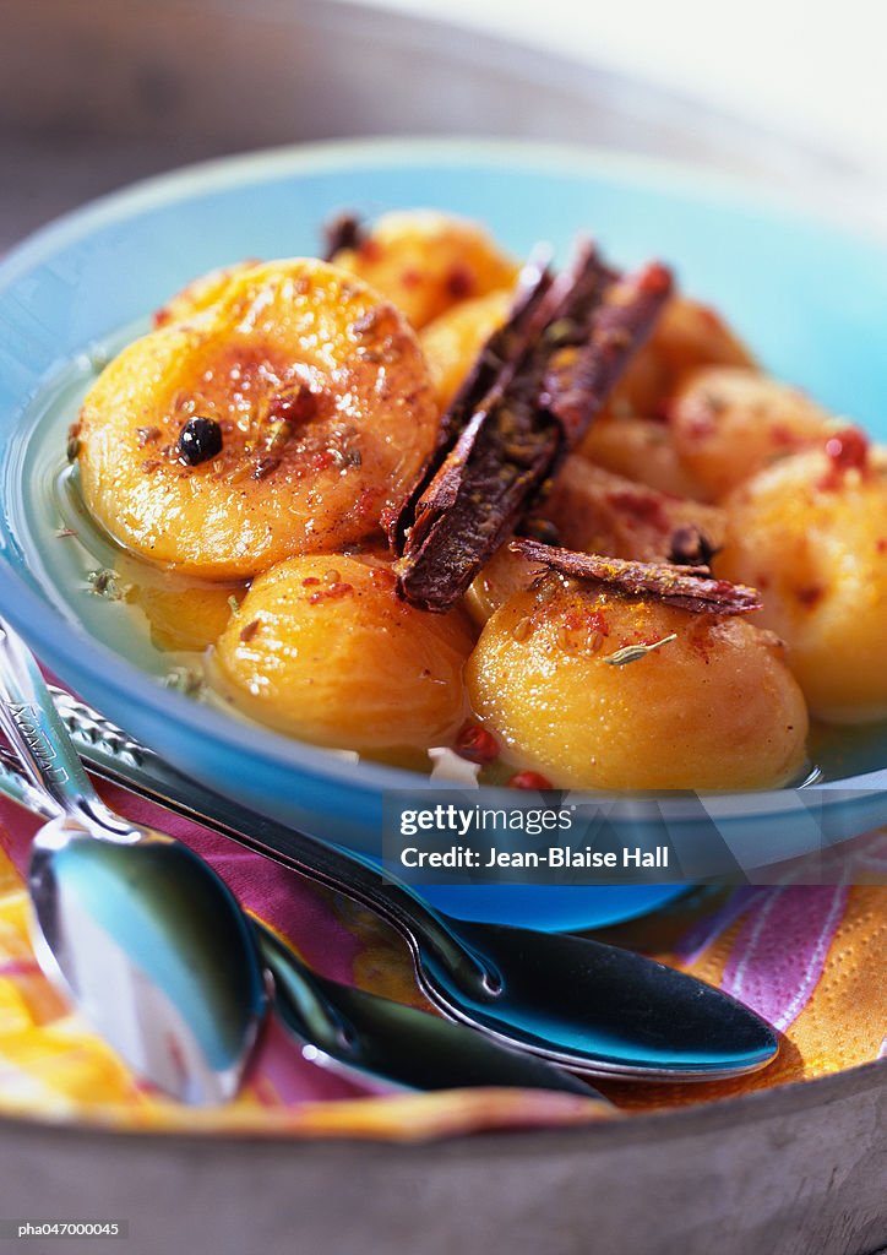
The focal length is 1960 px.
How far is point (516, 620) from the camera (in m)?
0.244
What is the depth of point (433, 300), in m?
0.311
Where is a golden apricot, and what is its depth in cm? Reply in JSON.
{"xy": [270, 422], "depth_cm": 25.2}
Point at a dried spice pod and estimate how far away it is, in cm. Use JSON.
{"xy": [520, 423], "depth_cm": 27.0}
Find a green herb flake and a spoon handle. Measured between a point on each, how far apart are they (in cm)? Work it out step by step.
Green herb flake: at (636, 651), depth ~ 23.7 cm
Spoon handle: at (266, 835), depth ~ 25.1 cm
Gap in the image plane ~ 5.2 cm
Depth gap = 25.1 - 23.7 = 1.4 cm
Total distance = sqrt(gap in the image plane**2 + depth gap**2) = sqrt(5.2**2 + 1.4**2) = 5.4 cm
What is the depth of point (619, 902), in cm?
25.0
